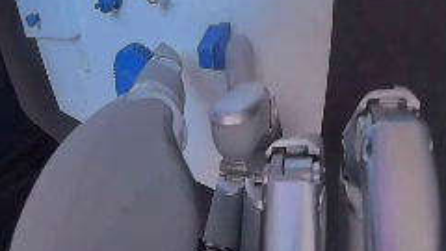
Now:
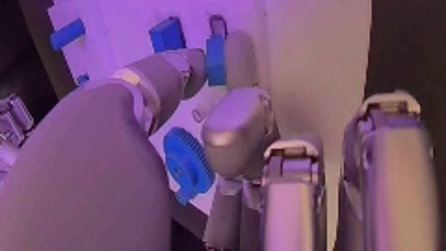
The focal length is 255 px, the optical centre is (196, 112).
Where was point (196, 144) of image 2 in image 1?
[148, 51]
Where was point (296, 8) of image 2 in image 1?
out of view
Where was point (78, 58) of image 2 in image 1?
out of view
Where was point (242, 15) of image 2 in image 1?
out of view
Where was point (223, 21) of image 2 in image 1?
out of view
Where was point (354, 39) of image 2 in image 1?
out of view
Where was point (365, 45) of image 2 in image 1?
out of view
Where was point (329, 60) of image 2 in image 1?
out of view
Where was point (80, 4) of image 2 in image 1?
out of view
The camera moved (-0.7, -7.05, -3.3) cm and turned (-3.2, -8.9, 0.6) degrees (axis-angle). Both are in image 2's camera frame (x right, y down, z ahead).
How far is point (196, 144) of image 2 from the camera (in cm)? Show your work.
Same point in image 1: (148, 51)
Lens distortion: too large to triangulate
Depth ~ 22.5 cm
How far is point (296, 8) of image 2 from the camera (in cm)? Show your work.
Same point in image 1: out of view, so can't triangulate
Depth ~ 11.2 cm
